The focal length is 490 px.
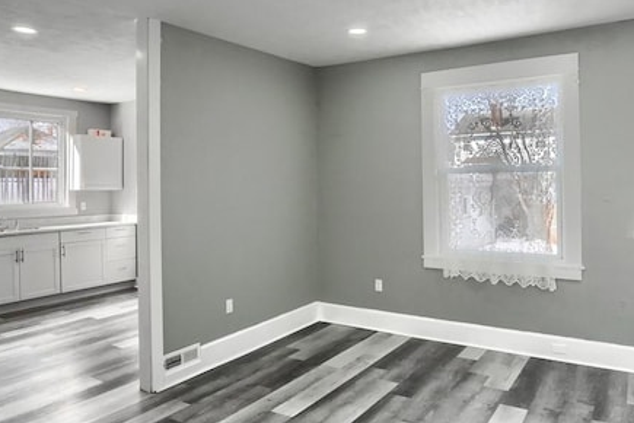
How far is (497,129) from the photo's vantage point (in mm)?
3971

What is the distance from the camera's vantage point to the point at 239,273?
13.9ft

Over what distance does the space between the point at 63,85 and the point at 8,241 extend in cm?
183

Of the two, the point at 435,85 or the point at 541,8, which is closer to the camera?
the point at 541,8

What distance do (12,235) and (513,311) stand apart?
5.26 m

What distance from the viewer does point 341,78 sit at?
15.9 ft

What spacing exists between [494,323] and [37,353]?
3.85m

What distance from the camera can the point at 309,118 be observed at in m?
4.96

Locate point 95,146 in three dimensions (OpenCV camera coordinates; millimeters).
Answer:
(-2934, -882, 6787)

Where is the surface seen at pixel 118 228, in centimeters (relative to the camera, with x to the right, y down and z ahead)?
(-260, 20, 678)

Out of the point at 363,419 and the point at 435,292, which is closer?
the point at 363,419

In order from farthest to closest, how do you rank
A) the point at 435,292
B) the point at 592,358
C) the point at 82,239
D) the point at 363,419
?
1. the point at 82,239
2. the point at 435,292
3. the point at 592,358
4. the point at 363,419

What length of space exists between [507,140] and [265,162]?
2.10 metres

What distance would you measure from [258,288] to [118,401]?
1.39m

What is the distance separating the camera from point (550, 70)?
3684 millimetres

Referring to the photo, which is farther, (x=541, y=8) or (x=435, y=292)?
(x=435, y=292)

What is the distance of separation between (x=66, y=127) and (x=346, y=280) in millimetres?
4458

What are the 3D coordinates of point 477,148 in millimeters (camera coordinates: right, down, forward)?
(1366, -542, 4079)

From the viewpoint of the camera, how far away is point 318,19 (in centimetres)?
342

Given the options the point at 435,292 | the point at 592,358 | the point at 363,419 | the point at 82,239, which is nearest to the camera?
the point at 363,419

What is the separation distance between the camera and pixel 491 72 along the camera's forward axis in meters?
3.97

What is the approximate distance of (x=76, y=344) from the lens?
15.2 ft

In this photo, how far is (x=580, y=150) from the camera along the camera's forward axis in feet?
11.8
